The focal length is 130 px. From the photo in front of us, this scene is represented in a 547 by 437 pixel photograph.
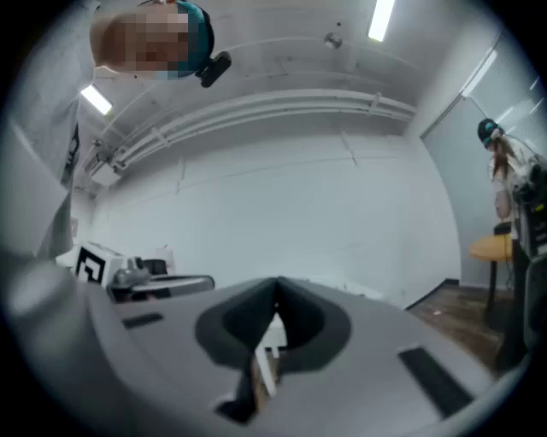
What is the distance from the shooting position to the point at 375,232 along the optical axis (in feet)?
3.891

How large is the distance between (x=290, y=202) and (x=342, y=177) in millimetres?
683

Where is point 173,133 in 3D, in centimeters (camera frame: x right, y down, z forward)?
(-129.9, -101.7, 119.6)

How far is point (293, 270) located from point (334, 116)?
220.7 centimetres

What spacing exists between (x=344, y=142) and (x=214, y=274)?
224.5 centimetres

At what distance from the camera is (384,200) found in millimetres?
1253

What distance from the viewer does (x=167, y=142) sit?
1240mm

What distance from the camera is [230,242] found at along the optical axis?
4.186 feet

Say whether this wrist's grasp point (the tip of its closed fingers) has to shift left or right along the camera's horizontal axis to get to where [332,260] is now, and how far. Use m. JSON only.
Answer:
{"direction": "right", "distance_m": 0.559}

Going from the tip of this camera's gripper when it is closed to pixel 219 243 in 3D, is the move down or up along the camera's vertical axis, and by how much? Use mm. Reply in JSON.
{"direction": "down", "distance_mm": 257}

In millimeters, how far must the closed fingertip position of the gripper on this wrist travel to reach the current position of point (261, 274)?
1216

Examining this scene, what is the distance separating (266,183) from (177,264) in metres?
1.420

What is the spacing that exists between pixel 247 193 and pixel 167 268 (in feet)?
4.348

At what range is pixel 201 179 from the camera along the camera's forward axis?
58.01 inches

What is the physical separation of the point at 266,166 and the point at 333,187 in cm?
80.3

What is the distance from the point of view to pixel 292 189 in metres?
1.355

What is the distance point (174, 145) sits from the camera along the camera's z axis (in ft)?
5.535

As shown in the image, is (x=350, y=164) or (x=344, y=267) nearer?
(x=344, y=267)

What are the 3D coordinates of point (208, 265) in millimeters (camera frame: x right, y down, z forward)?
(-735, 553, 1234)

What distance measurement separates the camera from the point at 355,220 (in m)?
1.234

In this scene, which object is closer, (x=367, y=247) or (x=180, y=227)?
(x=367, y=247)

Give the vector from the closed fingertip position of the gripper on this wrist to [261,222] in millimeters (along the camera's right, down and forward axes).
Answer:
(-151, 27, 1195)

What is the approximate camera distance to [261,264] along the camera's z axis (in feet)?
3.971

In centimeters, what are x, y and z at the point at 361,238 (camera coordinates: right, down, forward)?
(88.7, 25.2, 118.8)

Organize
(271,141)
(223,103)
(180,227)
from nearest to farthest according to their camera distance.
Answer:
(223,103), (180,227), (271,141)

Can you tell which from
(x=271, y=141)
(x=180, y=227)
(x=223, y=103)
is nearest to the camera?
(x=223, y=103)

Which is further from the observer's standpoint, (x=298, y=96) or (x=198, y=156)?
(x=198, y=156)
